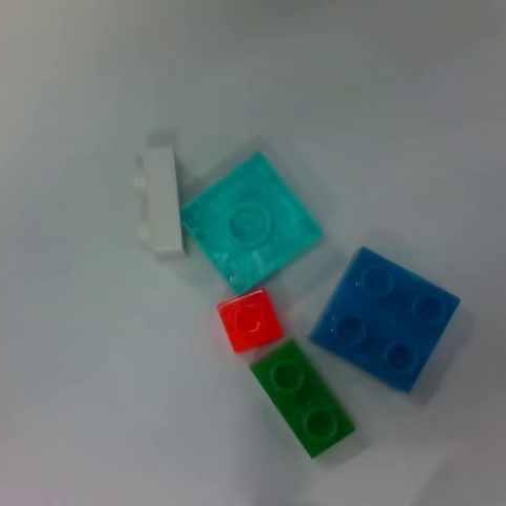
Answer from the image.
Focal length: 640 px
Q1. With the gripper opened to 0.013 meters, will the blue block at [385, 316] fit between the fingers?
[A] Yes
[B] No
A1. B

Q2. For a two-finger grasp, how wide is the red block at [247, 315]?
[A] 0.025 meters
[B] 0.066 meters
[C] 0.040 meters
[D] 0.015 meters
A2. D

